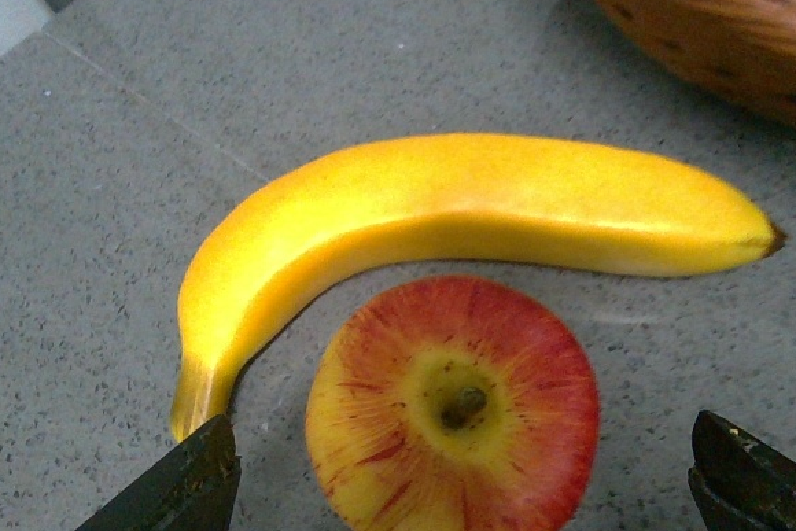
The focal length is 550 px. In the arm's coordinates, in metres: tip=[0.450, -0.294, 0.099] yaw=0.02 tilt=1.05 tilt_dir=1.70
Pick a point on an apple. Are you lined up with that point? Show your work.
Apple: at (452, 421)
Spot straight below the gripper: (455, 439)
Error right in the picture ≈ -0.001 m
Error up in the picture ≈ 0.004 m
Picture right, in the arm's axes = (cos(yaw), sin(yaw)) = (cos(0.02), sin(0.02)) = (1.000, 0.020)
Picture up, in the arm's axes = (-sin(yaw), cos(yaw)) = (-0.020, 1.000)
Move = error right × picture right + error up × picture up = -0.001 × (1.000, 0.020) + 0.004 × (-0.020, 1.000) = (-0.001, 0.004) m
New position = tip + move = (0.450, -0.294) + (-0.001, 0.004) = (0.449, -0.290) m
Length of the move = √((-0.001)² + 0.004²) = 0.004 m
Lined up (within 0.02 m)? 0.004 < 0.02, so yes
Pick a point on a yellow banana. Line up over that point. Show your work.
Yellow banana: at (446, 222)
Spot straight below the gripper: (455, 439)
Error right in the picture ≈ -0.002 m
Error up in the picture ≈ 0.074 m
Picture right, in the arm's axes = (cos(yaw), sin(yaw)) = (cos(0.02), sin(0.02)) = (1.000, 0.020)
Picture up, in the arm's axes = (-sin(yaw), cos(yaw)) = (-0.020, 1.000)
Move = error right × picture right + error up × picture up = -0.002 × (1.000, 0.020) + 0.074 × (-0.020, 1.000) = (-0.003, 0.074) m
New position = tip + move = (0.450, -0.294) + (-0.003, 0.074) = (0.447, -0.220) m
Length of the move = √((-0.003)² + 0.074²) = 0.074 m
Lined up before moving (within 0.02 m)? 0.074 ≥ 0.02, so no
